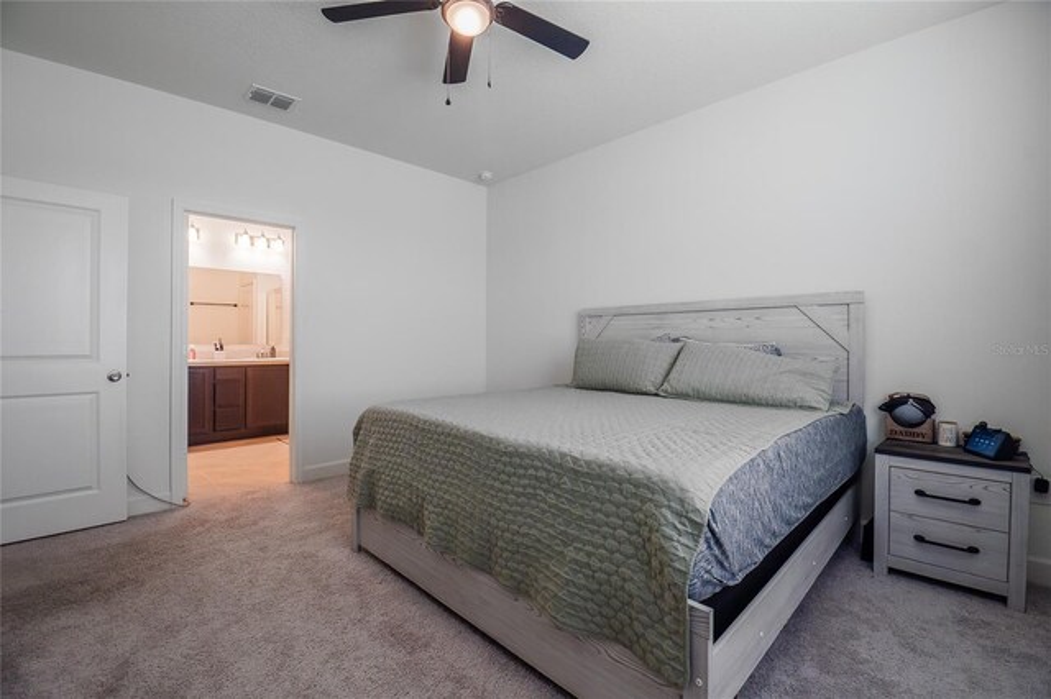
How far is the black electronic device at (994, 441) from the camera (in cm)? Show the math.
Endpoints: (966, 433), (1016, 454)
Actual size: about 21.8 cm
Apparent size = sqrt((1016 - 966)^2 + (454 - 433)^2) = 54 px
Focal length: about 480 px
Depth = focal length * actual size / apparent size = 480 * 21.8 / 54 = 193.8 cm
